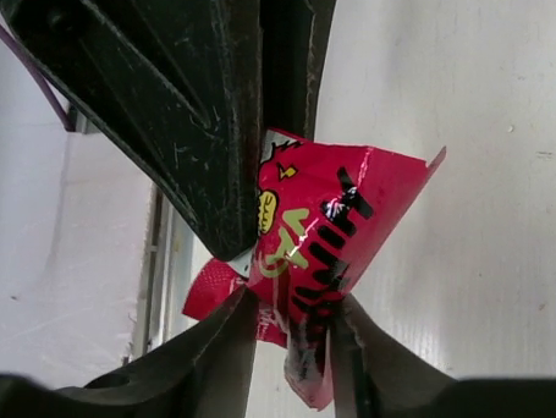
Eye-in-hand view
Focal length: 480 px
In the actual world, point column 398, row 28 is how far from point column 379, row 312?
Answer: That's roughly 15.0 cm.
At what distance from the camera does point column 379, row 312 appear?
Answer: Somewhere near 23.0 cm.
Depth estimate for point column 398, row 28, please.
Answer: 25.7 cm.
what is distance of point column 435, row 221 to the camera
Answer: Roughly 22.4 cm from the viewpoint.
